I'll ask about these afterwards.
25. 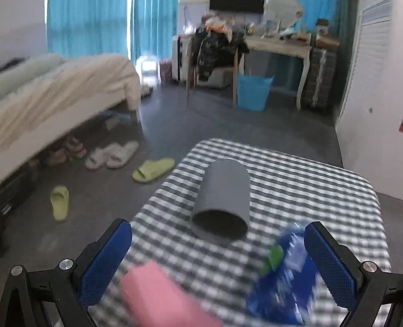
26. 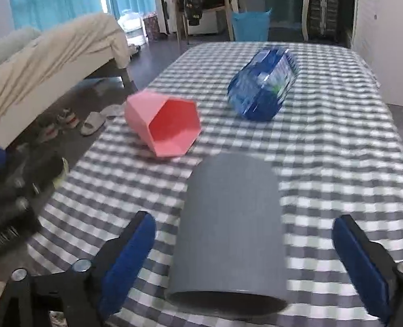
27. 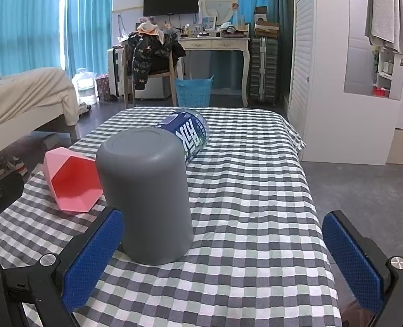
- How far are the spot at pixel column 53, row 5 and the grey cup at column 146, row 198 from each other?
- 13.0 feet
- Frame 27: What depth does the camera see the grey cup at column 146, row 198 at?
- 0.5 feet
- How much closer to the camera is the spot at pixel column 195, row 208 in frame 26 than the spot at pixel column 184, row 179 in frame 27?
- 0.1 feet
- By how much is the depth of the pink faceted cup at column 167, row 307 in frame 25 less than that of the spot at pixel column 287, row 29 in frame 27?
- 6.5 feet
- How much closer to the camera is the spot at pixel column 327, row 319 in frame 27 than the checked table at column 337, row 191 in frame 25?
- 0.6 feet
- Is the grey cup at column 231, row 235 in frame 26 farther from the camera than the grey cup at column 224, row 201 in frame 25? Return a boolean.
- false
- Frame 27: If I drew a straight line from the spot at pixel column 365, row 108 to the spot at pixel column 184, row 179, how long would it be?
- 4.4 feet
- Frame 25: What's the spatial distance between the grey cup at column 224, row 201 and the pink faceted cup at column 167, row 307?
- 0.4 feet
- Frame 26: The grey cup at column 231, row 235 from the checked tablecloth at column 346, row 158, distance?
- 0.6 feet
